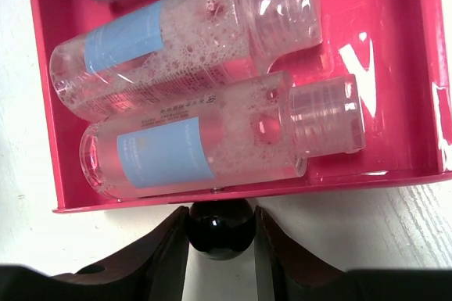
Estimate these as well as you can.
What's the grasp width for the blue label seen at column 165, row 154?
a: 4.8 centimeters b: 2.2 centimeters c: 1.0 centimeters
b
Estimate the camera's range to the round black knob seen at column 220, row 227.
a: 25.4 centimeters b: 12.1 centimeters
b
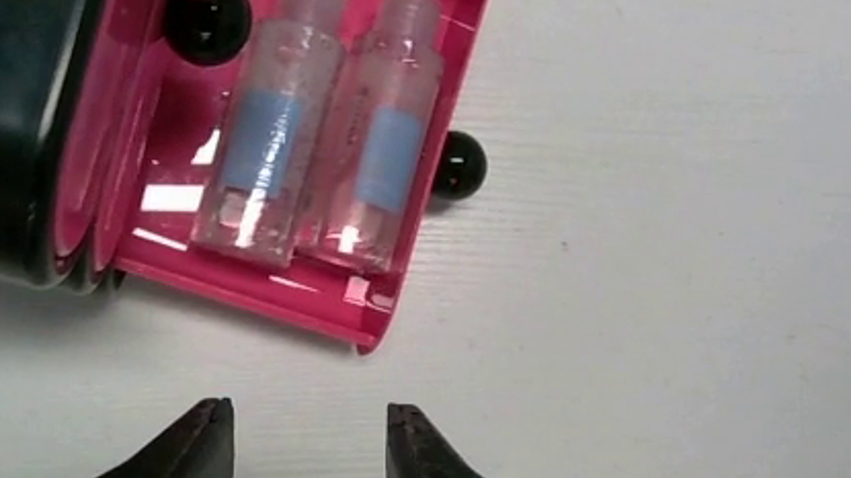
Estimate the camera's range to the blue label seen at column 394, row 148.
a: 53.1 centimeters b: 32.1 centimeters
b
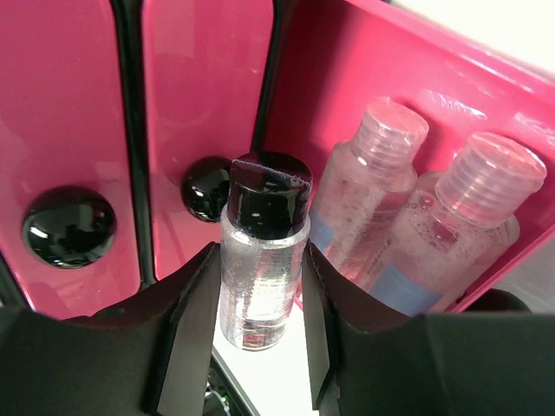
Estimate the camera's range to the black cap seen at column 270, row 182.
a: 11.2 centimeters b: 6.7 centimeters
a
